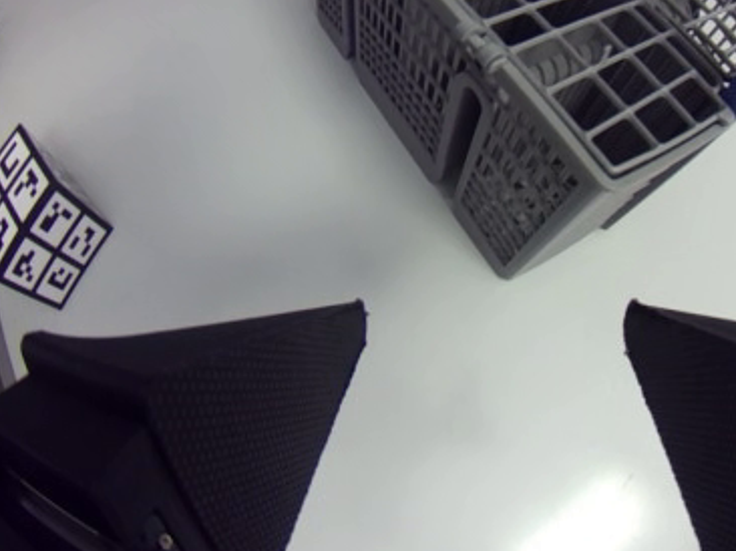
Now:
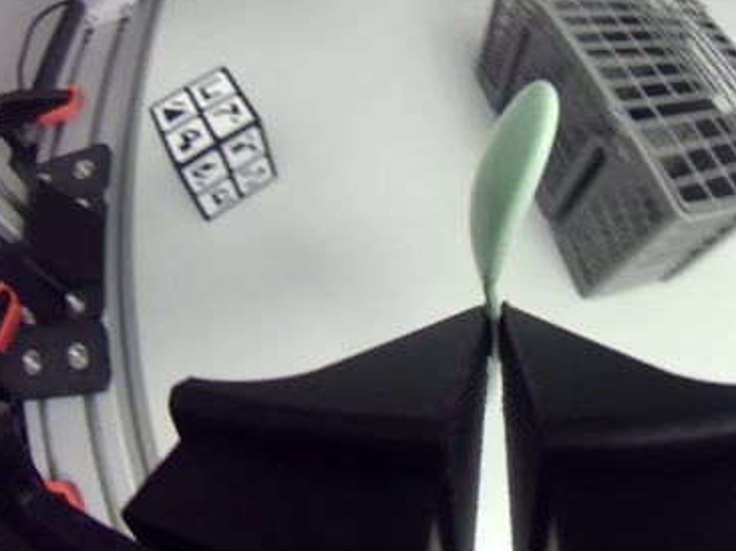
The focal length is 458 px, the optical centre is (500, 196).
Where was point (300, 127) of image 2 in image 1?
[126, 156]
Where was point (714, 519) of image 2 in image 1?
on the gripper
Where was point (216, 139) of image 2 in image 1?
[20, 225]
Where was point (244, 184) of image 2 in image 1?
[78, 254]
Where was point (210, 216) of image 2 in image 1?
[59, 302]
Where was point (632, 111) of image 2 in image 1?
[504, 29]
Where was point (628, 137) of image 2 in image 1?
[501, 71]
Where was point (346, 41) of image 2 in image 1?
[165, 29]
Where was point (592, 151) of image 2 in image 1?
[461, 97]
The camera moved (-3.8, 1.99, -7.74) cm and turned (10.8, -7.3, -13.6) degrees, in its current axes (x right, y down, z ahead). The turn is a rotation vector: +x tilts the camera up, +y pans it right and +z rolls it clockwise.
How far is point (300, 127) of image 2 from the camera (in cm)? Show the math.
Match in image 1: (126, 156)
Lens distortion: too large to triangulate
Depth ≈ 30.8 cm
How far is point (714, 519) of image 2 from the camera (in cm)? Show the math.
Match in image 1: it moves with the camera, so can't triangulate
Depth ≈ 3.2 cm
